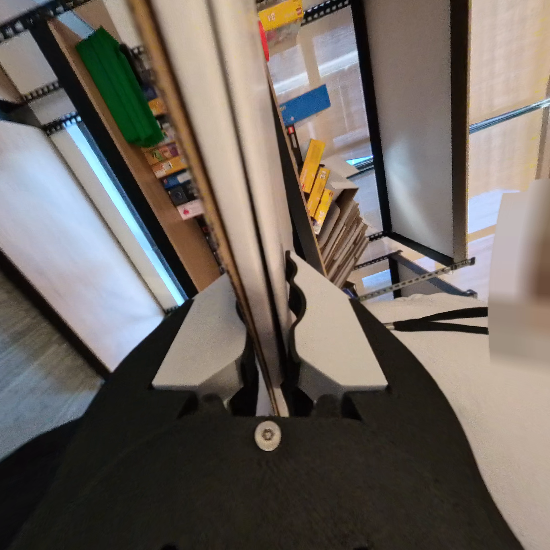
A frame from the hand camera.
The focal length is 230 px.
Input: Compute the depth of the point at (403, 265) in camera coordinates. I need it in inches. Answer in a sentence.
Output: The camera is separated from the point at (403, 265) by 61 in.
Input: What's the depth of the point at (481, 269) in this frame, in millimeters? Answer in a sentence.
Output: Looking through the camera, the point at (481, 269) is about 1737 mm away.
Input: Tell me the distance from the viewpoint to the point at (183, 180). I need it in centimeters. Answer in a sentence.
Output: The distance from the camera to the point at (183, 180) is 96 cm.
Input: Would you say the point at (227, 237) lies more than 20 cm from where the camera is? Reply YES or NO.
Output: NO
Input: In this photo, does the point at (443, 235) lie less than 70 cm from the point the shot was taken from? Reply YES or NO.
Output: NO
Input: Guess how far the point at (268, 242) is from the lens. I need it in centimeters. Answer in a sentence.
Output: In camera coordinates, the point at (268, 242) has a depth of 7 cm.
